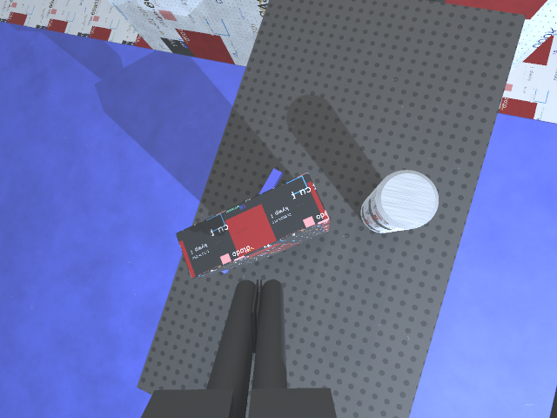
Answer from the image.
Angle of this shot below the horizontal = 78°
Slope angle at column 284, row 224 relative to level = 0°
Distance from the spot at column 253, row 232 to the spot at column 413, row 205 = 147mm
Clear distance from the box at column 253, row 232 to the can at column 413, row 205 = 45mm
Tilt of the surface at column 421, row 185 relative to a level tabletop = 0°
